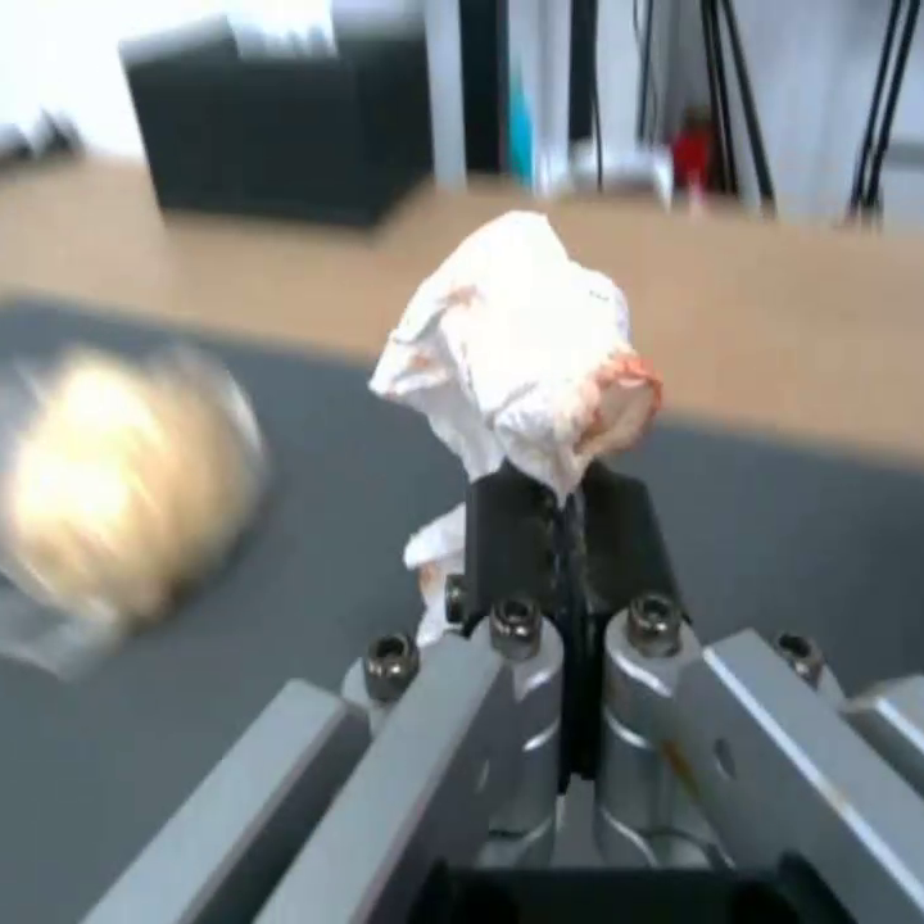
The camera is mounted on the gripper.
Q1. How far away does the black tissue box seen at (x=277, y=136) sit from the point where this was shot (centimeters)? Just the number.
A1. 45.4

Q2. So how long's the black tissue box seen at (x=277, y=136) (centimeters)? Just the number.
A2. 22.7

